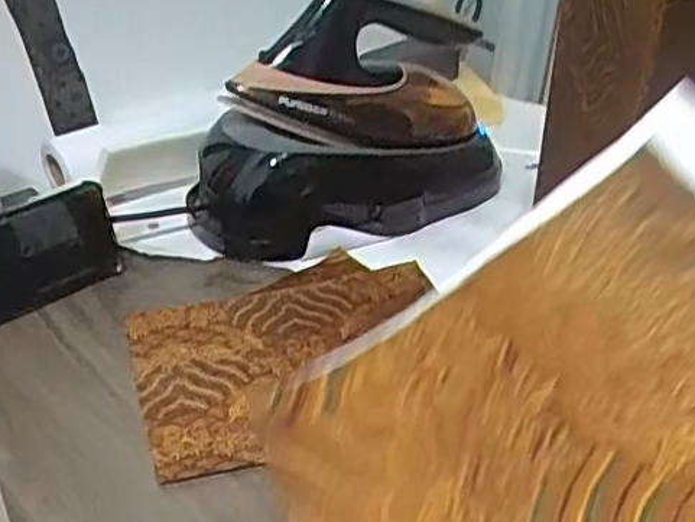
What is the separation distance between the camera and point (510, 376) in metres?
0.220

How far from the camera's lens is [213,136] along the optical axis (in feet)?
2.447

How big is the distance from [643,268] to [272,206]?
1.878 feet

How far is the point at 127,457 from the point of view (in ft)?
1.716

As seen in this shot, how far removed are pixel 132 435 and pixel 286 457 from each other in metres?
0.342

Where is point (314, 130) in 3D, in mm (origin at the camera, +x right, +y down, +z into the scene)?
(-29, -114, 739)

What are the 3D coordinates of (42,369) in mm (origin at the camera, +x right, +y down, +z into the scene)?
(-219, 78, 601)

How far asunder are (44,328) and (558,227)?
50.9 centimetres

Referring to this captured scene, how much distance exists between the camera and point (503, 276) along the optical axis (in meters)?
0.232

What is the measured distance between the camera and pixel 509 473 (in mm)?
211

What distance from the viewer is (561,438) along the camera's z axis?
8.21 inches

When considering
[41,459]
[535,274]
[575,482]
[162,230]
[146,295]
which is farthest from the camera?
[162,230]

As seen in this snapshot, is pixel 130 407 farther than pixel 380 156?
No

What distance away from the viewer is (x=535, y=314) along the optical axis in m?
0.223

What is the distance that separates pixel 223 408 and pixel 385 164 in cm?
29.4

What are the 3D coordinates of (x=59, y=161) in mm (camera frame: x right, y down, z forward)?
(-298, -103, 870)

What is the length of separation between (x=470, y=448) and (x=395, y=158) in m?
0.559

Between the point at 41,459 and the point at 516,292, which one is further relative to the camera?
the point at 41,459

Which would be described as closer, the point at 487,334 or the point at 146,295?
the point at 487,334

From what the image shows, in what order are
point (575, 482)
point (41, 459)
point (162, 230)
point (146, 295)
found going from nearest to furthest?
point (575, 482) < point (41, 459) < point (146, 295) < point (162, 230)

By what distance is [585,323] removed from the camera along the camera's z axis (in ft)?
0.705

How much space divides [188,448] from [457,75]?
2.004 feet

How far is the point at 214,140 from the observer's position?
0.749m
